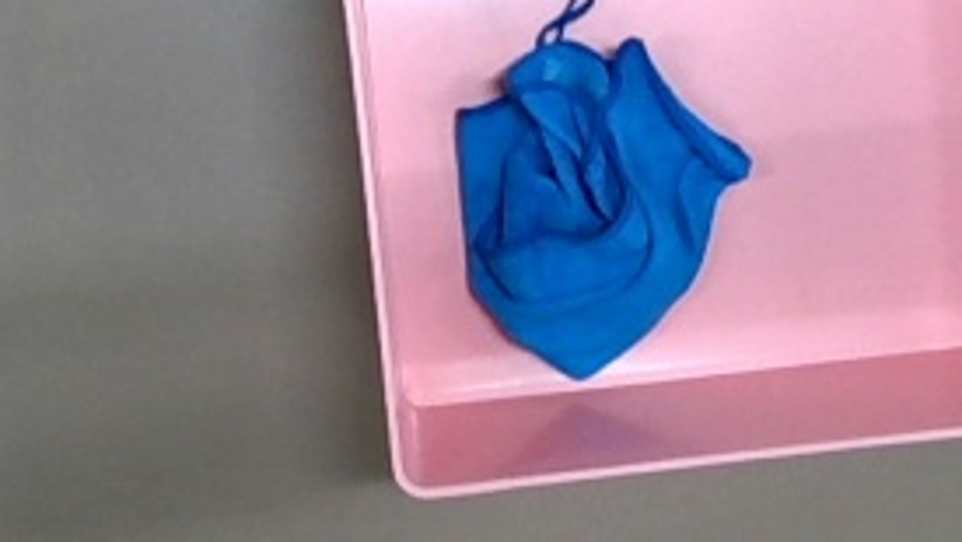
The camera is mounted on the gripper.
Check whether the blue cloth trash measures more than 70 mm from side to side. Return a boolean.
Answer:
True
Estimate, in the real 3D scene, the distance from the blue cloth trash at x=599, y=180 to the pink bin at x=907, y=277. Give it in mm. Just the number.
Answer:
171
